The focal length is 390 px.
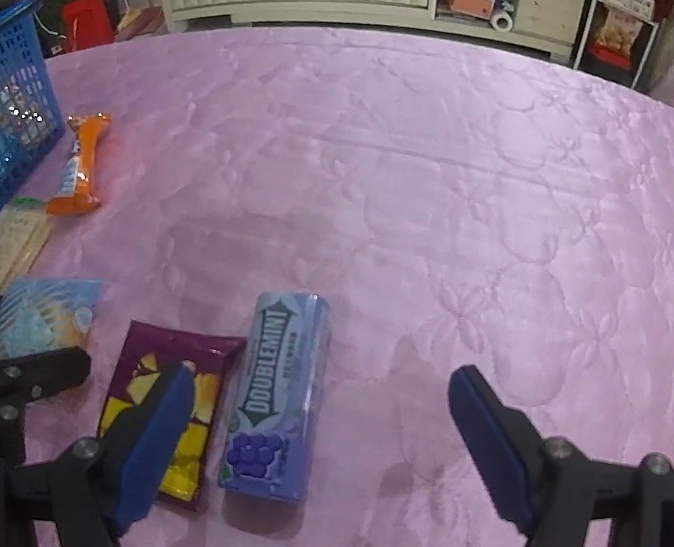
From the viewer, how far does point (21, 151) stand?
0.211 m

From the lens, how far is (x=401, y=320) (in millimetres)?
163

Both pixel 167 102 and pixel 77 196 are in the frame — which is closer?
pixel 77 196

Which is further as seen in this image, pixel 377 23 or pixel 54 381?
pixel 377 23

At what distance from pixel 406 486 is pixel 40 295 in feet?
0.599

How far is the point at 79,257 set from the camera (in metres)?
0.183

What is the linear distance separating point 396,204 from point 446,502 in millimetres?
144

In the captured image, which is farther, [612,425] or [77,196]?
[77,196]

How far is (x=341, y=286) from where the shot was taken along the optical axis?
173mm

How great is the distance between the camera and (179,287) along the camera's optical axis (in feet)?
0.567

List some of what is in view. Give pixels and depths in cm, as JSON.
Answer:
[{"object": "pink quilt", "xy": [445, 188], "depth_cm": 20.6}]

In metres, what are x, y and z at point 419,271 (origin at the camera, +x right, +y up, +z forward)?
(0.038, 0.001, 0.176)

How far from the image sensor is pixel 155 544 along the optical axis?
4.29 inches

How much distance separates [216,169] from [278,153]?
0.038m

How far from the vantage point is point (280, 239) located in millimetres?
188

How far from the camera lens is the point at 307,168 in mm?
216

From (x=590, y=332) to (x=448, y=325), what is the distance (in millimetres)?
74

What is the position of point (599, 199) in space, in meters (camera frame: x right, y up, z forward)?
(0.169, 0.046, 0.204)
